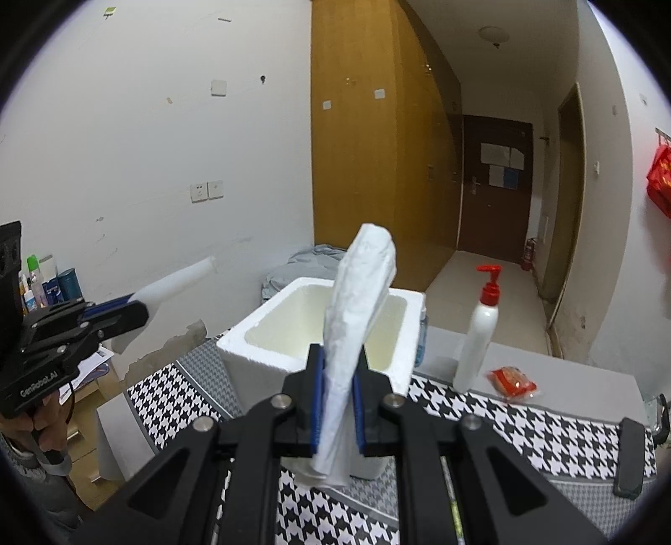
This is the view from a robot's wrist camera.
more distant of the red packet near (x=511, y=382) / the crinkled white tissue pack near (x=360, y=302): The red packet
viewer distance to the foam strip near (x=176, y=285): 143 mm
the spot at pixel (x=521, y=160) observed depth: 2517 mm
the spot at pixel (x=254, y=78) vs the pump bottle near (x=478, y=336) closest: The pump bottle near (x=478, y=336)
distance camera to the houndstooth table cloth near (x=524, y=428): 256 mm
depth at the spot at pixel (x=137, y=347): 888 mm
the spot at pixel (x=360, y=110) depth value: 1226 mm
